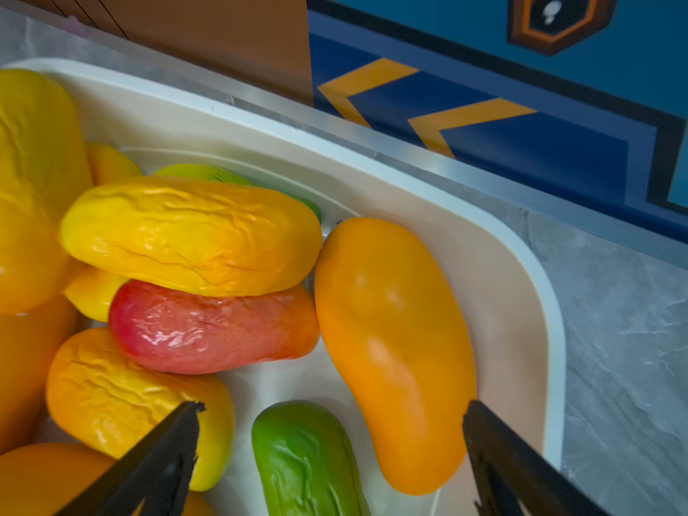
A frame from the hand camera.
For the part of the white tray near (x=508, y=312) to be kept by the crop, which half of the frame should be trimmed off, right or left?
left
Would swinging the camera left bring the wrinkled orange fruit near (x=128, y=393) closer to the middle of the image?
yes
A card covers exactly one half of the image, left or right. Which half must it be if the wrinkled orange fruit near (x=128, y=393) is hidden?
left
